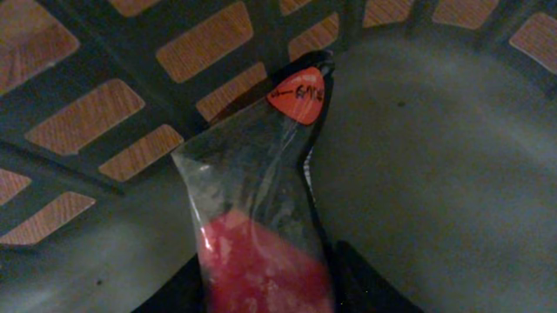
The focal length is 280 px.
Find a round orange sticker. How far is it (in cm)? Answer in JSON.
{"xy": [297, 96], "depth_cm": 8.5}
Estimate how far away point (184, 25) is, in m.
0.066
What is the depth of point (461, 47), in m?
0.104
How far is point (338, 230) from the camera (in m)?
0.101
